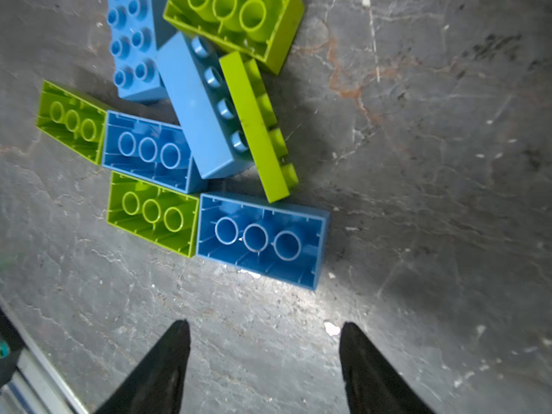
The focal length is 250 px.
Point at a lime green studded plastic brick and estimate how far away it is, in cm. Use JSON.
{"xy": [234, 4], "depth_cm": 11.7}
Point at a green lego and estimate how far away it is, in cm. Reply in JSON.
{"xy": [264, 137], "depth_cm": 10.8}
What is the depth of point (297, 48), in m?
0.13
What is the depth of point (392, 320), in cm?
12.3
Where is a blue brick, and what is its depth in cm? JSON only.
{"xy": [262, 237], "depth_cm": 12.8}
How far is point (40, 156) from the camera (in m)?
0.21
